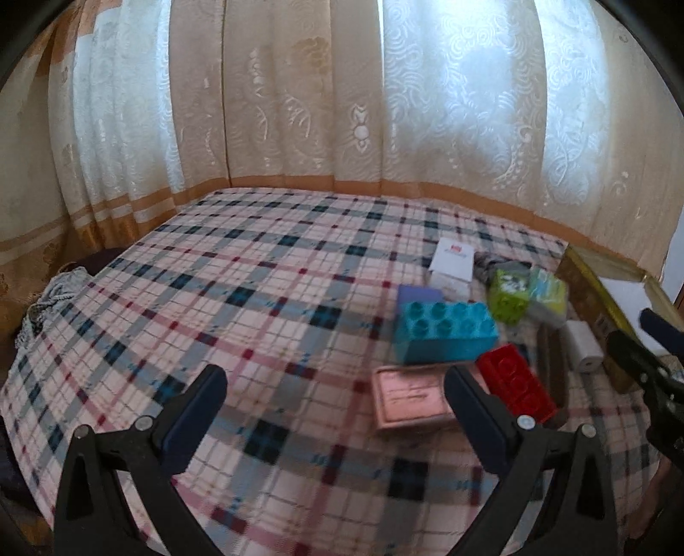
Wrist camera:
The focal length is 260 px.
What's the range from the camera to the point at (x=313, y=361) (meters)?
0.174 m
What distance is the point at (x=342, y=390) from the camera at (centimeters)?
15.6 cm
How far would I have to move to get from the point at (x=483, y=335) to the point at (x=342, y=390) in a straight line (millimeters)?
96 mm
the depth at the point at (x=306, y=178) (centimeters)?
43.4 cm
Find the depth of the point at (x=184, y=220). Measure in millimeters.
389 mm
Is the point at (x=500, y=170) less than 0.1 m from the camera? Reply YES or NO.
NO
